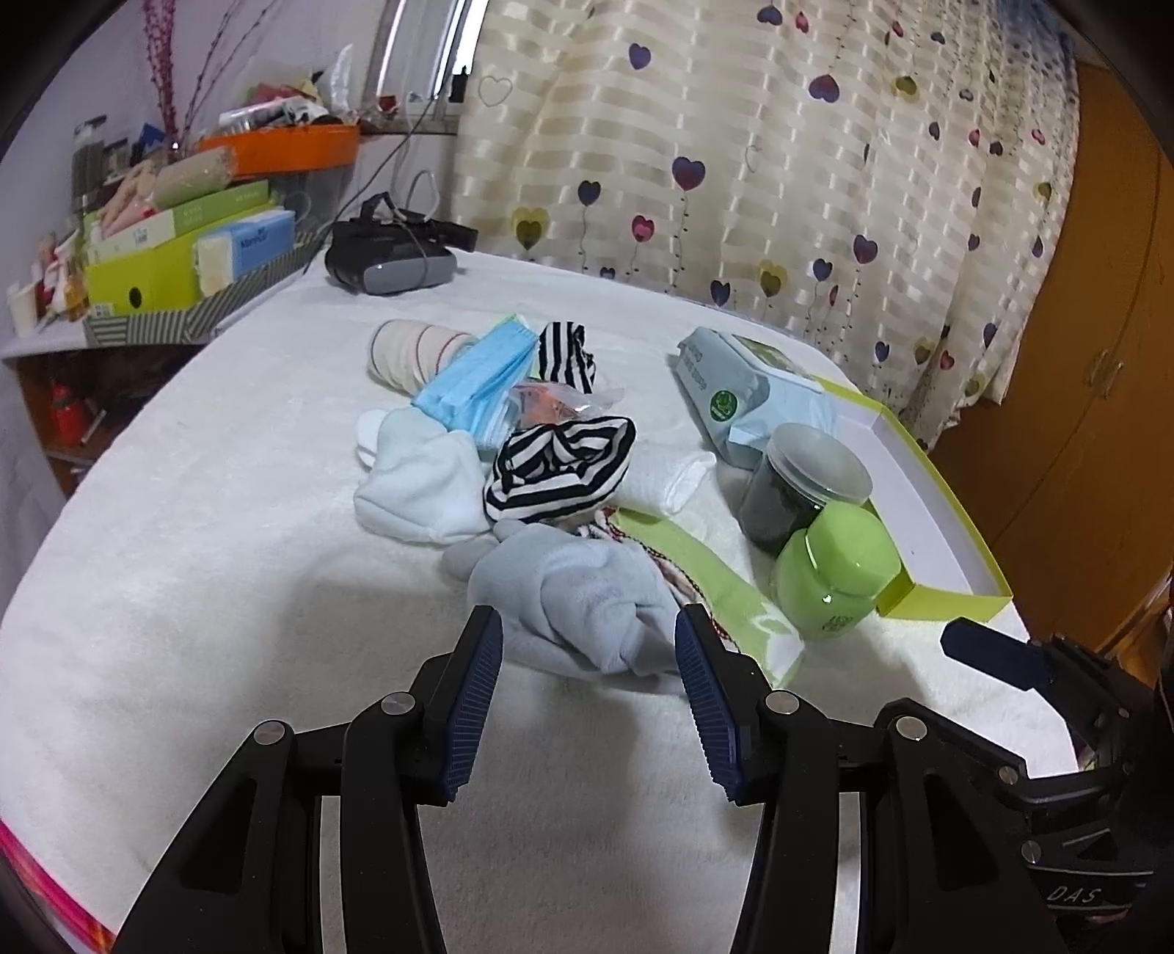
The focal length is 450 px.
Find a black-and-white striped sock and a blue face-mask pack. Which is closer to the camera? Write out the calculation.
Black-and-white striped sock: at (552, 472), depth ≈ 18.6 cm
Blue face-mask pack: at (467, 395), depth ≈ 23.0 cm
Compare the depths: 18.6 < 23.0
Answer: black-and-white striped sock
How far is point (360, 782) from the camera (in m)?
0.054
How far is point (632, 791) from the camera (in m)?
0.139
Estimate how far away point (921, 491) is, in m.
0.356
